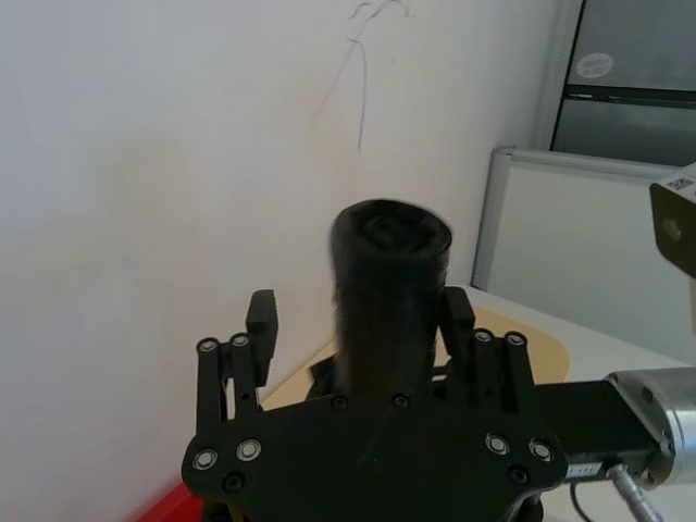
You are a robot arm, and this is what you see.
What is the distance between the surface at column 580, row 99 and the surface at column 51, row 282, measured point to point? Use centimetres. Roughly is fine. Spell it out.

One hundred three centimetres.

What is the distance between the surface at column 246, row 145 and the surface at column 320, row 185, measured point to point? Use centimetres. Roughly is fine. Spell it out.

Ten centimetres.

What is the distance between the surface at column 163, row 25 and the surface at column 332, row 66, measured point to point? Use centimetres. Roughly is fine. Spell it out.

Seventeen centimetres.

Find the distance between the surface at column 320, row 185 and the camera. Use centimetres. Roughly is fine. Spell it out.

Forty-four centimetres.

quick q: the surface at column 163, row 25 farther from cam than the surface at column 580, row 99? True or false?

False.

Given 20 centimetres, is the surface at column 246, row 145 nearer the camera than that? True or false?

False.

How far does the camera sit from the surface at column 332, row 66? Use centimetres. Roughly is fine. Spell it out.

Forty centimetres.

